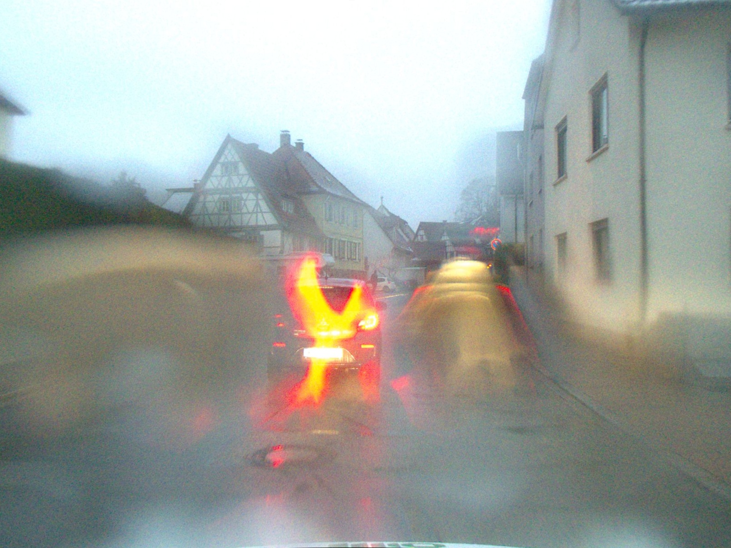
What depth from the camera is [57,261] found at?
13093mm

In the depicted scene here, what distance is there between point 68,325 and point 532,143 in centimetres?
2478

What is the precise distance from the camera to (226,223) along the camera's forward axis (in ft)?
169

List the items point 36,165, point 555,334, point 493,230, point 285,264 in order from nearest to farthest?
point 36,165 < point 555,334 < point 493,230 < point 285,264

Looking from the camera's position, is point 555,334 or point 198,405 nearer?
point 198,405

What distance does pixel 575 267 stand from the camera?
58.1ft

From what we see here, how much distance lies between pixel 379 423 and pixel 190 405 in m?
2.20

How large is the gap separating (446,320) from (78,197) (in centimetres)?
826

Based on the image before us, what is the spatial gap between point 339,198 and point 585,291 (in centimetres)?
4445

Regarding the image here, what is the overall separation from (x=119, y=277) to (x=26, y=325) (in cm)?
353

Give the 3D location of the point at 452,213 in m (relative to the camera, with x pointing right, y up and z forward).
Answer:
(4.92, 3.28, 42.00)

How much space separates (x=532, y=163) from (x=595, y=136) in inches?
702

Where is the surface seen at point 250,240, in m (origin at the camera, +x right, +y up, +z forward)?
(-7.45, 2.05, 47.49)

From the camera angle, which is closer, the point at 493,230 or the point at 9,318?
the point at 9,318

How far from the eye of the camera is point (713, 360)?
11774 millimetres

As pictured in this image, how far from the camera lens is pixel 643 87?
13.3 m

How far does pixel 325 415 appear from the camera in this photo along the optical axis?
9.43 m

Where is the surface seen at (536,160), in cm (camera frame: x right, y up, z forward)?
(729, 462, 3171)

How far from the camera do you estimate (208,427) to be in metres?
7.42

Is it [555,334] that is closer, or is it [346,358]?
[346,358]

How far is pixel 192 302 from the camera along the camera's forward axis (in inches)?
832

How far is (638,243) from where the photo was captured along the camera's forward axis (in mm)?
13270

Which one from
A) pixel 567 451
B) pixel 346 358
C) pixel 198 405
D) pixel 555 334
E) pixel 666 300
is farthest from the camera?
pixel 555 334
